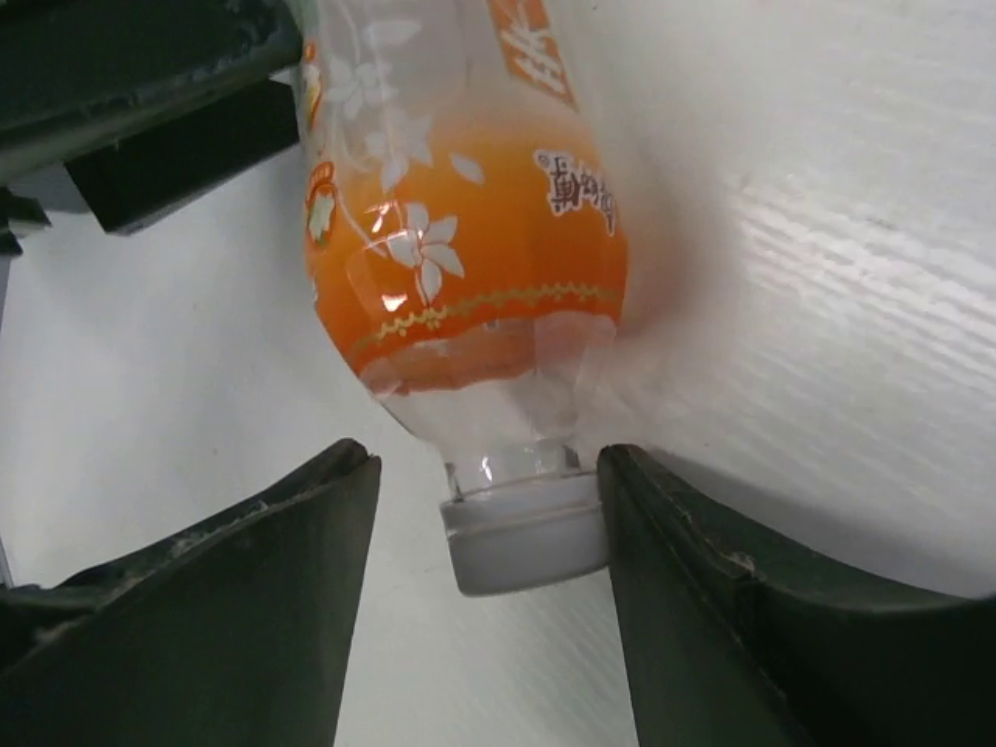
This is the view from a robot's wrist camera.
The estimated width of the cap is 0.7 in.
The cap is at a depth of 4.6 in.
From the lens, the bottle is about 4.2 in away.
